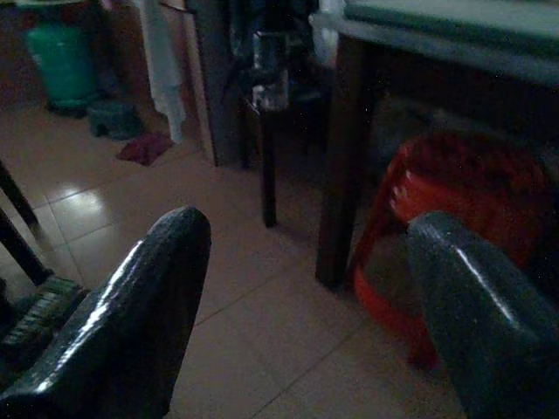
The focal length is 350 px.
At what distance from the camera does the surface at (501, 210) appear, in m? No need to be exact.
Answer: approximately 0.66m
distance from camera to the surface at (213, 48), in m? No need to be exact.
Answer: approximately 1.24m
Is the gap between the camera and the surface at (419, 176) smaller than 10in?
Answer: no
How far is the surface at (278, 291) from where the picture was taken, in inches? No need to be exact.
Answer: approximately 37in
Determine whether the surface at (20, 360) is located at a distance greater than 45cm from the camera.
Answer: yes
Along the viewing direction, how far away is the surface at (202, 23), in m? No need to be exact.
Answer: approximately 1.17m
